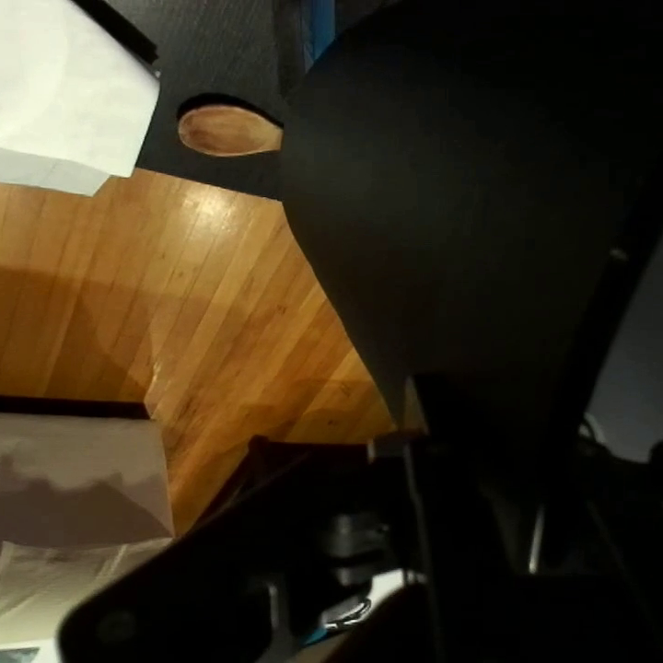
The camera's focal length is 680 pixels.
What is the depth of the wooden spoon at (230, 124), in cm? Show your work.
Actual span ≈ 4.2 cm
Endpoints: (230, 105), (230, 156)
Span in pixels = 156 - 105 = 51 px
Depth = focal length * actual span / span in pixels = 680 * 4.2 / 51 = 56.0 cm
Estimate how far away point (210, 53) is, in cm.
51.0
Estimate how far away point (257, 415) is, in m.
2.191
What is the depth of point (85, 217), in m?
1.428
